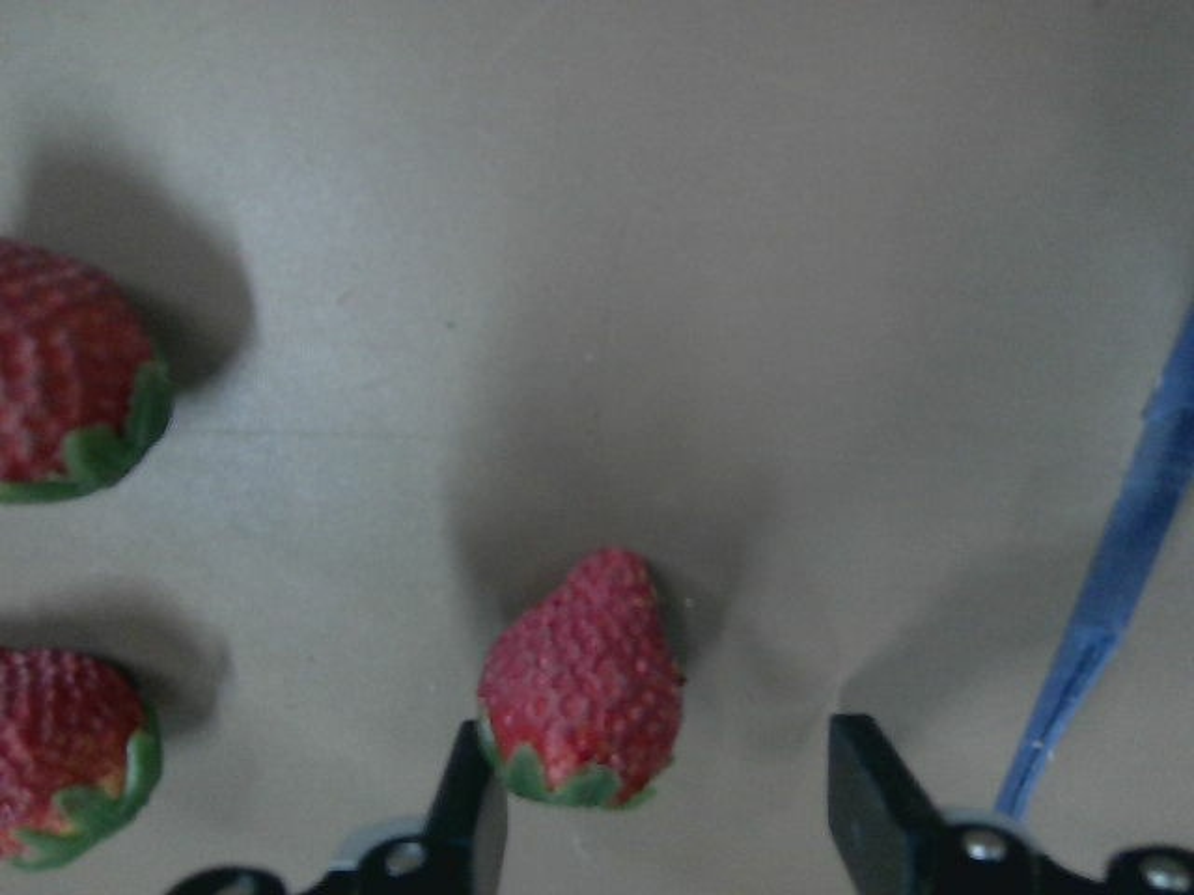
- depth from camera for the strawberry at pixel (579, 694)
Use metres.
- 0.116 m
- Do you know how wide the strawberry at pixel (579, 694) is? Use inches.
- 1.1 in
